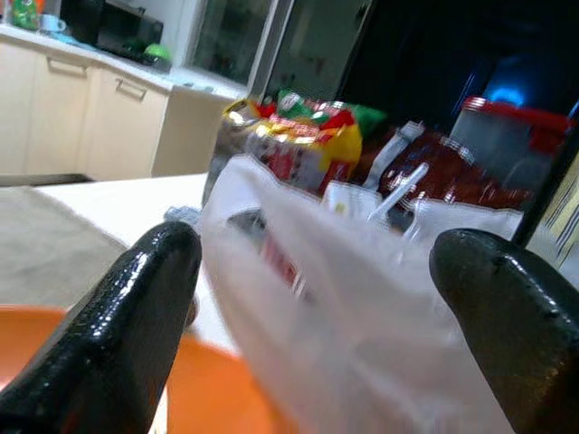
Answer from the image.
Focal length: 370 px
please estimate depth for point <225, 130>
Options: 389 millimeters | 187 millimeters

389 millimeters

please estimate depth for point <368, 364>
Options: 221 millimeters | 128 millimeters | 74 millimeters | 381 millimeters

128 millimeters

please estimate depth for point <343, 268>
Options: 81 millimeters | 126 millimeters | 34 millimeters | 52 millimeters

126 millimeters

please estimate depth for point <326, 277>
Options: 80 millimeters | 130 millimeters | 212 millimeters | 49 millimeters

130 millimeters

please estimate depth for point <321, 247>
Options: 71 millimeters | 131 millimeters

131 millimeters

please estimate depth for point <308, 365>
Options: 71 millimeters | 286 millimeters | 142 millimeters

142 millimeters

